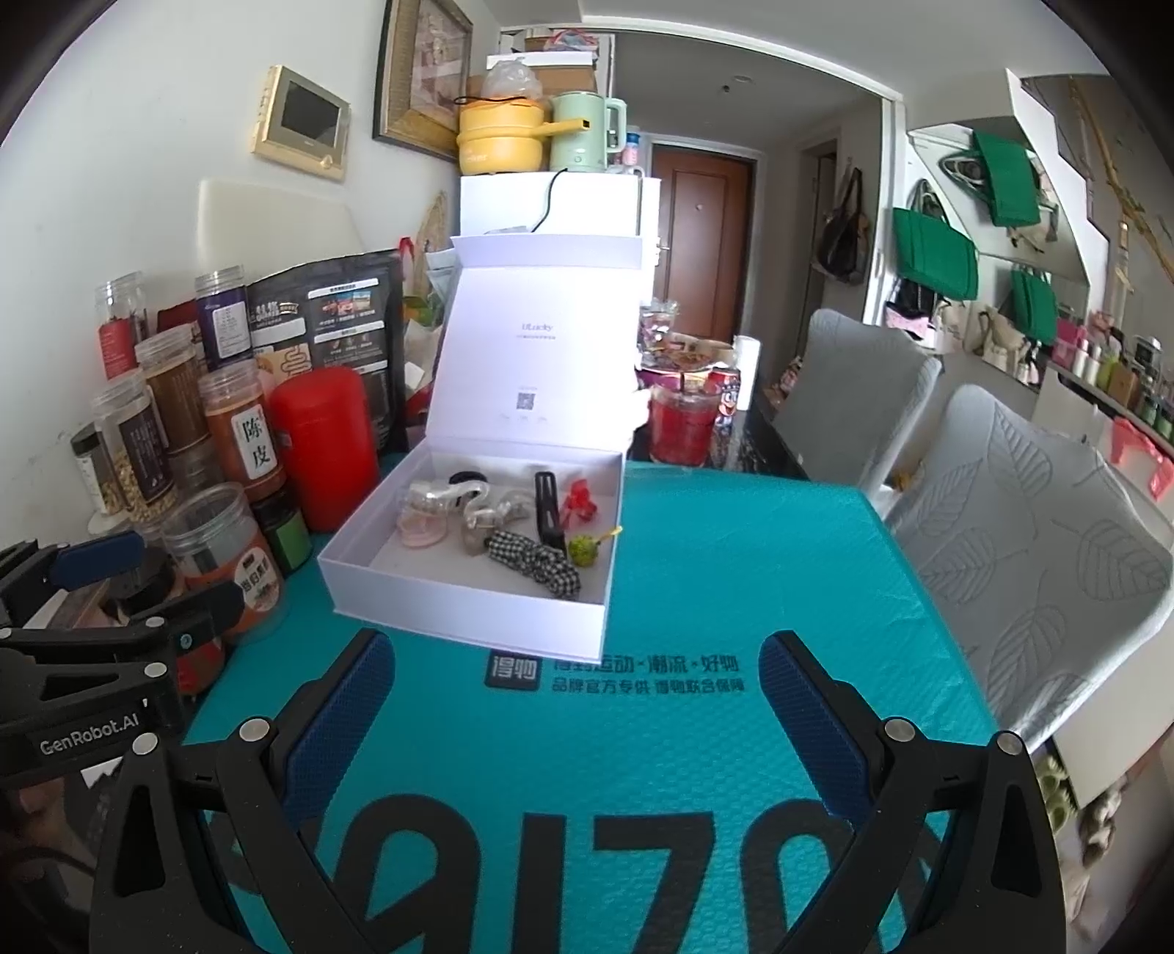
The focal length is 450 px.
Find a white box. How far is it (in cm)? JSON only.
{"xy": [544, 316], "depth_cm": 47.7}
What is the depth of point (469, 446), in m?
0.478
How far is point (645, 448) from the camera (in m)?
0.578
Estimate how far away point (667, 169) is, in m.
3.017
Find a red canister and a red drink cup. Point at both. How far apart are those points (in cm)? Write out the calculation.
Red canister: at (320, 419), depth ~ 35.5 cm
Red drink cup: at (679, 415), depth ~ 51.3 cm
Gap in the image plane ~ 35.1 cm
Depth gap = 51.3 - 35.5 = 15.8 cm
Straight-line distance = sqrt(gap in the image plane**2 + depth gap**2) = sqrt(35.1**2 + 15.8**2) = 38.5 cm
